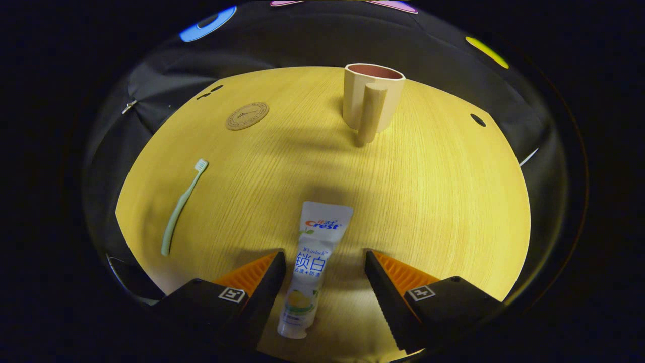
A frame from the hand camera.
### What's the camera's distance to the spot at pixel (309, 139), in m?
Its depth is about 0.217 metres.

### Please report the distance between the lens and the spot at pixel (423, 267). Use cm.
Looks like 12.9 centimetres.

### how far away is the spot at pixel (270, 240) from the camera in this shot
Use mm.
Close to 156 millimetres.

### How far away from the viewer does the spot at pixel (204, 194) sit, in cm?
I'd say 18.5 centimetres.

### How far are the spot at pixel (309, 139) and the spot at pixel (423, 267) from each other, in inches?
Around 9.1 inches, point to point.

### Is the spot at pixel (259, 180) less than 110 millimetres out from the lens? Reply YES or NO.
NO

